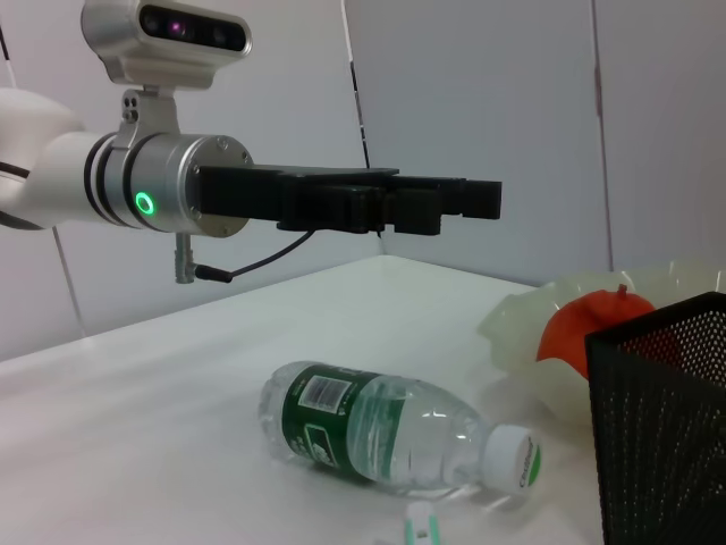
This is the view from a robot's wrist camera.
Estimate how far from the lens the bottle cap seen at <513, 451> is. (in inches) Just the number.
13.2
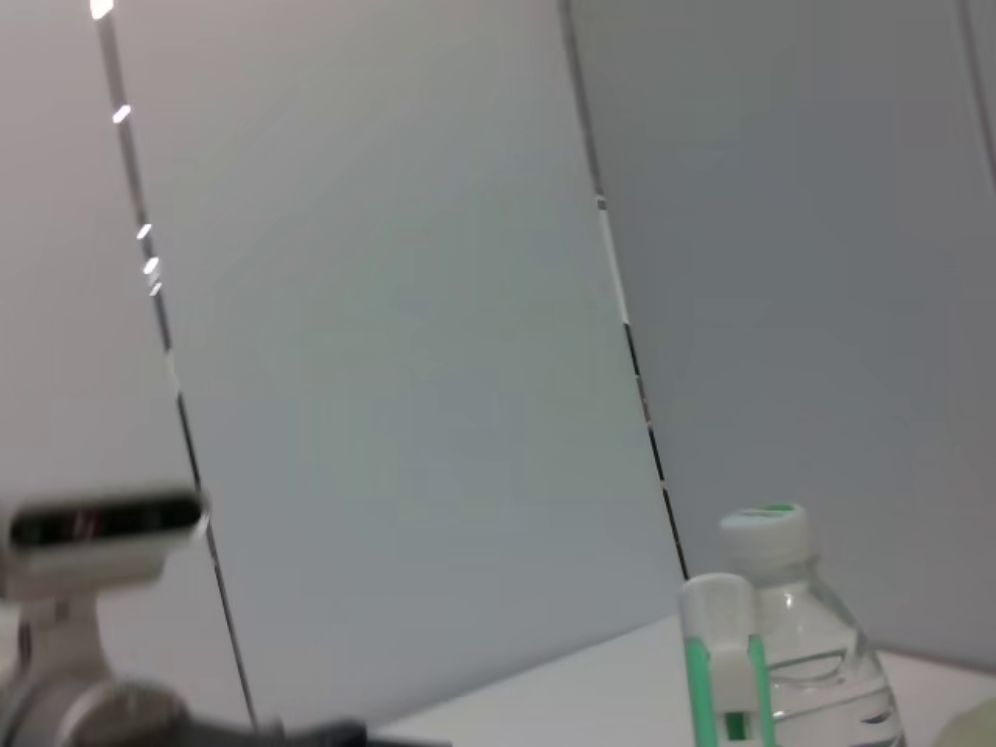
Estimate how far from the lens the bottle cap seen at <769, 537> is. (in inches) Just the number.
12.9
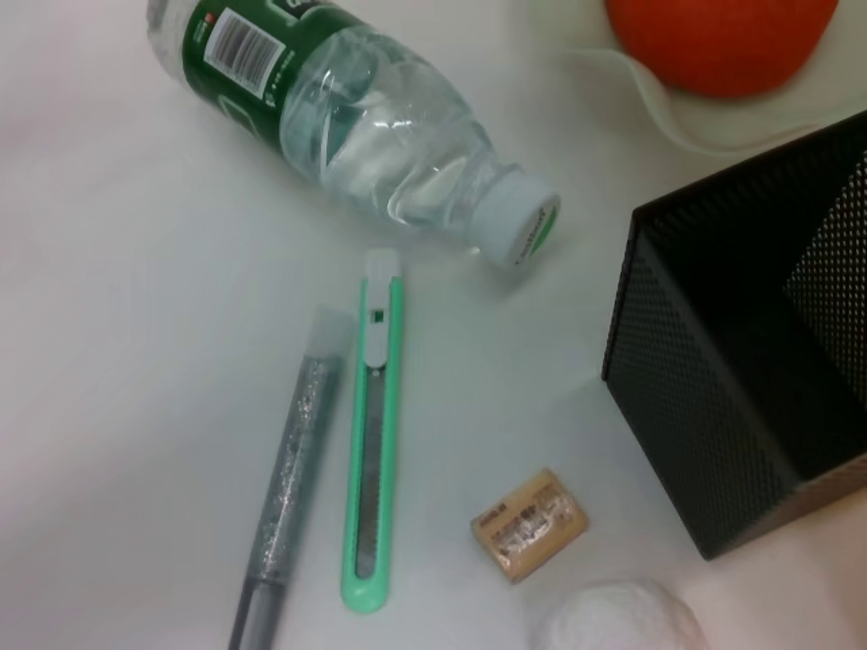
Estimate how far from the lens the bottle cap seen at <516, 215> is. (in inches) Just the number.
10.7
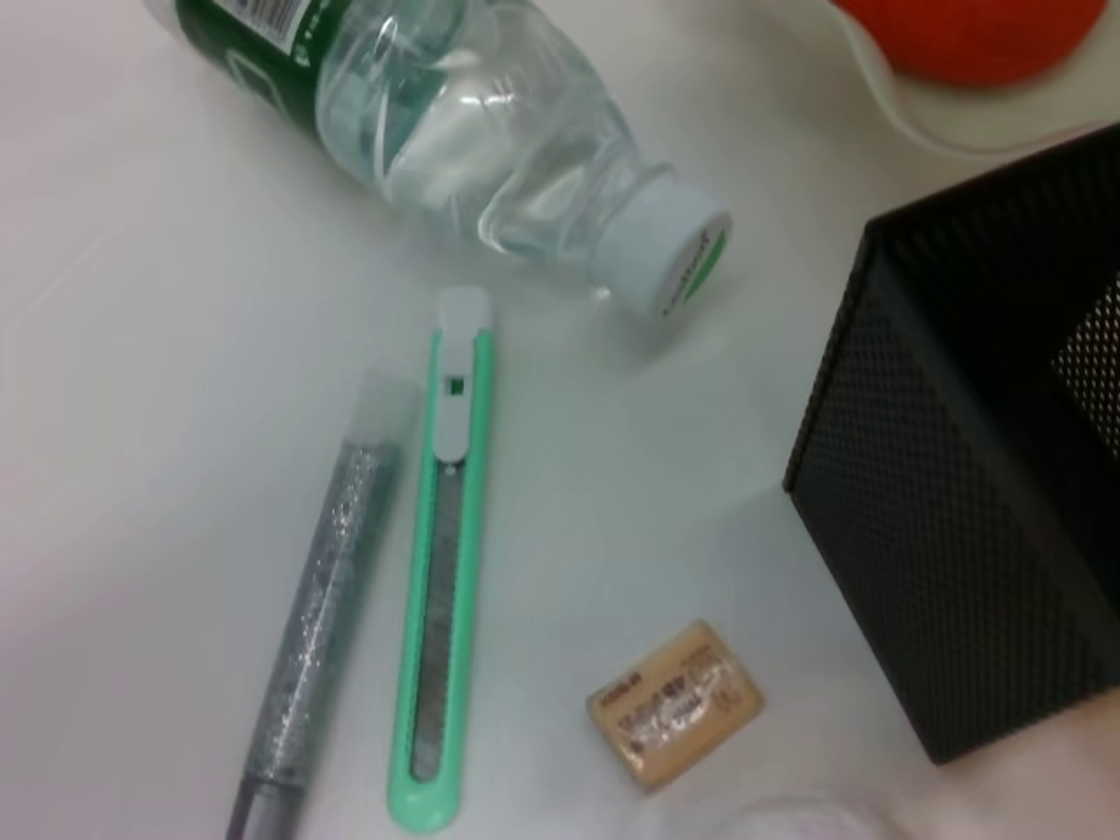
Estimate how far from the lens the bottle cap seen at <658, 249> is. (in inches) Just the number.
9.2
